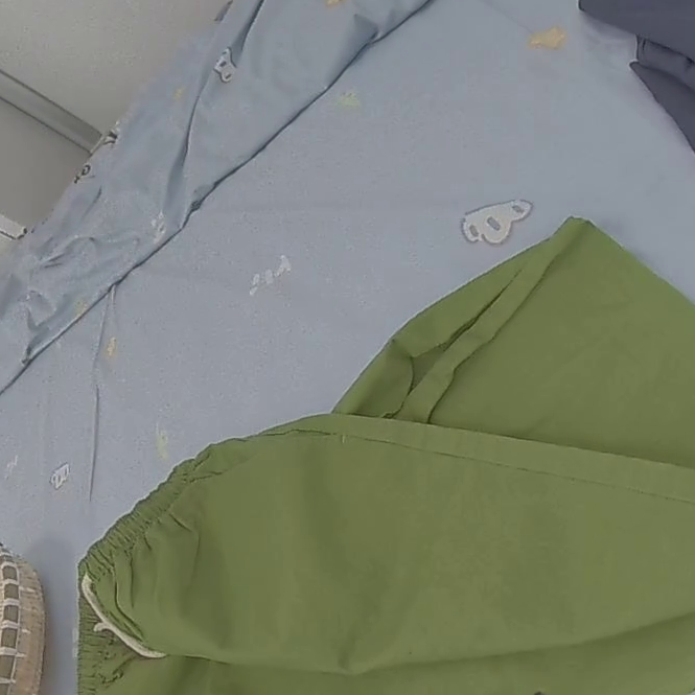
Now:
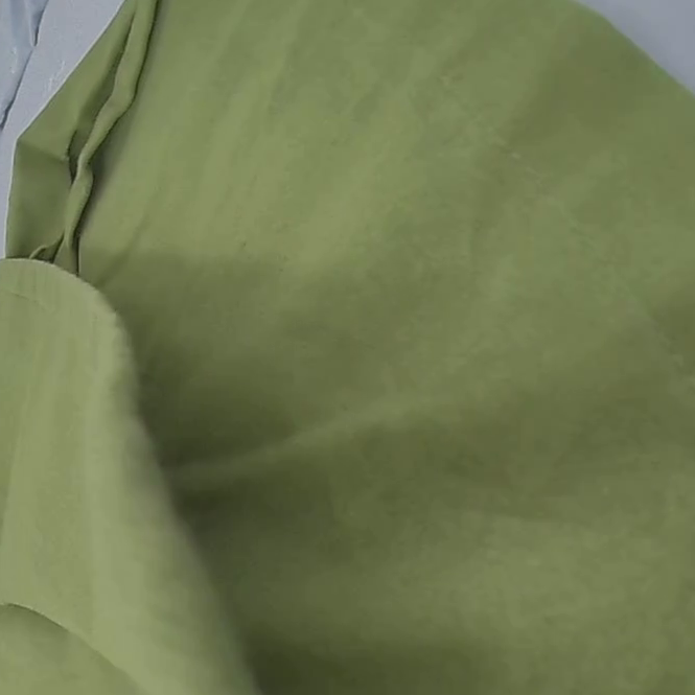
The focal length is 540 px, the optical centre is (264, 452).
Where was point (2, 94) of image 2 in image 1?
[131, 255]
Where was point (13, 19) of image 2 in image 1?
[166, 196]
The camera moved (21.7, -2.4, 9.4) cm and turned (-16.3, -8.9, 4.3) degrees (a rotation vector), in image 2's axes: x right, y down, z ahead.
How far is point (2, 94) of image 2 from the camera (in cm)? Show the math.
In image 1: (131, 255)
Lens distortion: too large to triangulate
Depth ≈ 56.1 cm
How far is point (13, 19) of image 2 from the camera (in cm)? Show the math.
In image 1: (166, 196)
Lens distortion: too large to triangulate
Depth ≈ 47.5 cm
